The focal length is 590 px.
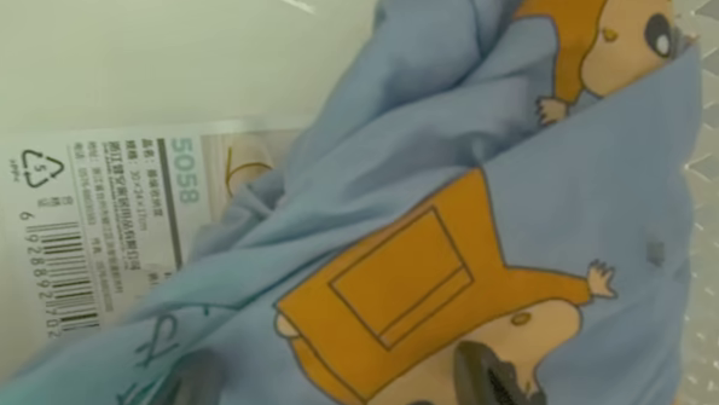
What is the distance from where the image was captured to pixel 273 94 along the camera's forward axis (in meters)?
0.13

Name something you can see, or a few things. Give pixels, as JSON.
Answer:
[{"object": "paper label", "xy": [100, 209]}, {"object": "clothes", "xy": [429, 319]}]

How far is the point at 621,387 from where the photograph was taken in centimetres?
11.3

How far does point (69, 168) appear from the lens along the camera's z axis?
116 millimetres

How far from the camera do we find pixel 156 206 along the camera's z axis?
121mm

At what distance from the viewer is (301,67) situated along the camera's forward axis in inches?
5.11

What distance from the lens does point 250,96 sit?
12.4 centimetres
